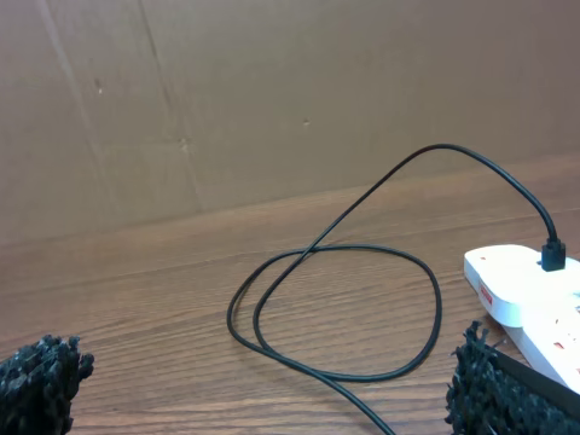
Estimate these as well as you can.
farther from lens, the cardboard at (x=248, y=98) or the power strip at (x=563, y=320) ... the cardboard
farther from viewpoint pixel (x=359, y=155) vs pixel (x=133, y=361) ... pixel (x=359, y=155)
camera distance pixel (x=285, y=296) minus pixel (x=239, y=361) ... 7.1 centimeters
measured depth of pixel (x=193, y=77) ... 56.0 centimeters
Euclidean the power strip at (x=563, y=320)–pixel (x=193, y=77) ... 51.2 centimeters
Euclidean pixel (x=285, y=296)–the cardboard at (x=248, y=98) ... 30.9 centimeters
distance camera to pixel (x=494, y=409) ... 8.3 centimeters
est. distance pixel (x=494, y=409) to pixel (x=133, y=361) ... 35.5 centimeters
